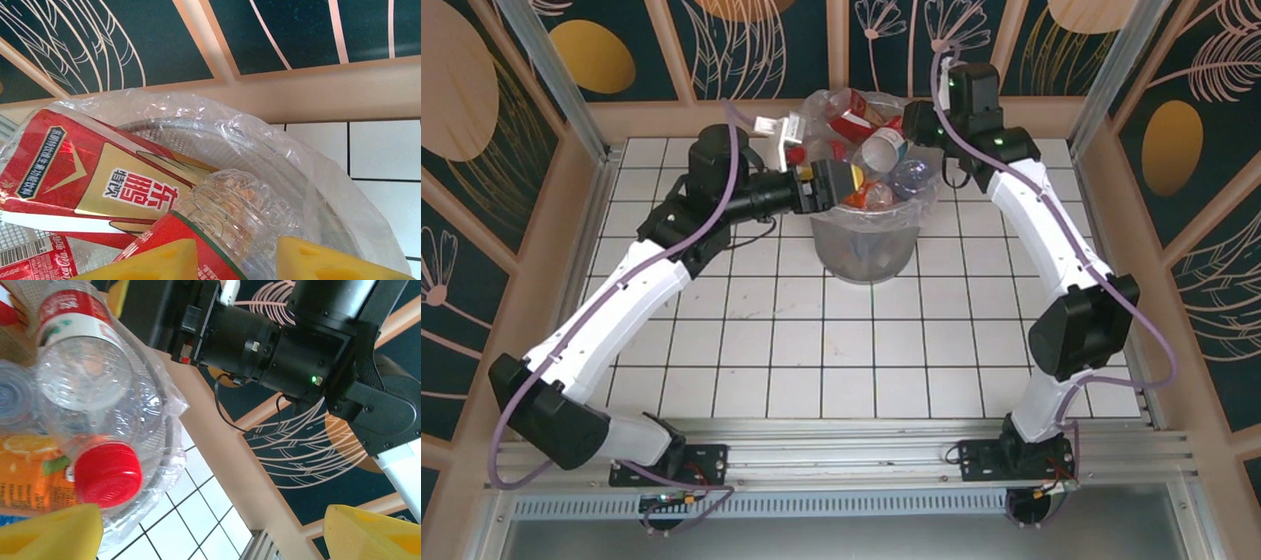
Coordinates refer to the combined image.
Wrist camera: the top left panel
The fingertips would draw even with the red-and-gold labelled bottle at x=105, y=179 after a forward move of 56 mm.
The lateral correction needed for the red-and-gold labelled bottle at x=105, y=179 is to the left.
